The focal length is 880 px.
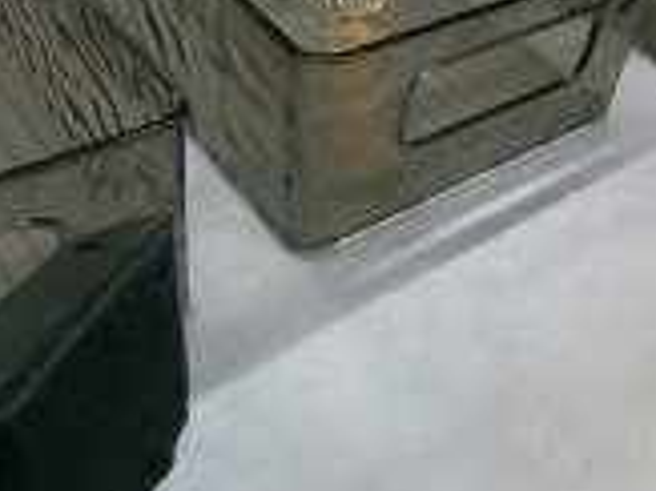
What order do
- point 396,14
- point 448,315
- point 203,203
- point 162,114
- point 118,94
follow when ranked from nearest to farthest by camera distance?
1. point 162,114
2. point 118,94
3. point 448,315
4. point 203,203
5. point 396,14

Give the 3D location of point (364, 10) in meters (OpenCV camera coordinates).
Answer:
(0.016, -0.100, 0.369)

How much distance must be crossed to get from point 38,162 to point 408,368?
116 mm

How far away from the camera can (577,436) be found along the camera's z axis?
239 millimetres

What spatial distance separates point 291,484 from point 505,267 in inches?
3.94

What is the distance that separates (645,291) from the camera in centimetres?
27.6

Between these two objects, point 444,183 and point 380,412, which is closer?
point 380,412

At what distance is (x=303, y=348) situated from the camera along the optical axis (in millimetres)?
256

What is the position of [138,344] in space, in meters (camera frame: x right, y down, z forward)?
(-0.018, 0.010, 0.090)

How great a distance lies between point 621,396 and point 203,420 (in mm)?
118

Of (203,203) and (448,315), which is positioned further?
(203,203)

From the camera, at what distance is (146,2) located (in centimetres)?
29.7

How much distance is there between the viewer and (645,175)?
315 mm

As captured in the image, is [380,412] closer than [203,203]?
Yes

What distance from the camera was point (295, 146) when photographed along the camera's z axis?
0.25 meters

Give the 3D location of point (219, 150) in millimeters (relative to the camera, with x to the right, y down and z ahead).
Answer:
(-35, -32, 295)

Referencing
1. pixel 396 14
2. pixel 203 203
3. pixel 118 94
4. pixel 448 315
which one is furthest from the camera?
pixel 396 14

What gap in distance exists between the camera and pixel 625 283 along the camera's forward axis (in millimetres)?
278

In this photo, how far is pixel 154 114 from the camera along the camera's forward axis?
225mm

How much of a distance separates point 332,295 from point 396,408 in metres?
0.04

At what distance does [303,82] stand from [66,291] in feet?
0.50

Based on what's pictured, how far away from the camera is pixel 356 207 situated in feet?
0.90
